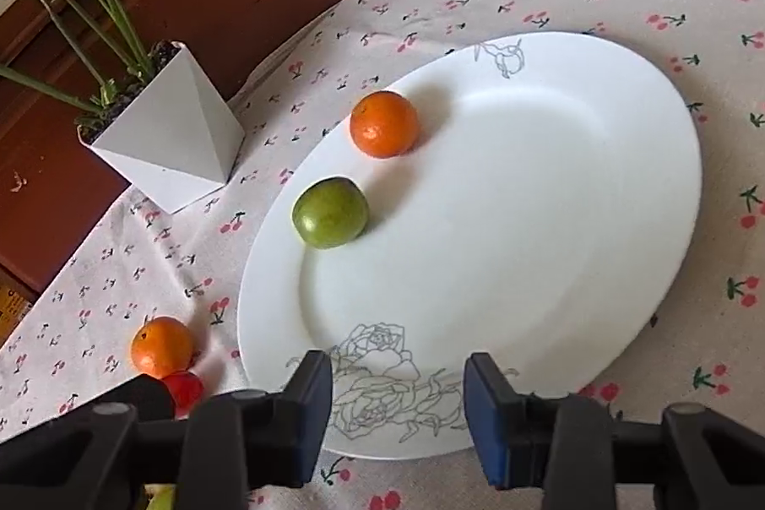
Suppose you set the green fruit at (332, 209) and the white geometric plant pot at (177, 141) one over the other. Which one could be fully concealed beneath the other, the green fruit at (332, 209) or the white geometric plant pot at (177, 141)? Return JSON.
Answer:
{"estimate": "the green fruit"}
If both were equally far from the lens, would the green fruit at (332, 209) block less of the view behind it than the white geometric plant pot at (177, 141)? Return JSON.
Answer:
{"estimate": "yes"}
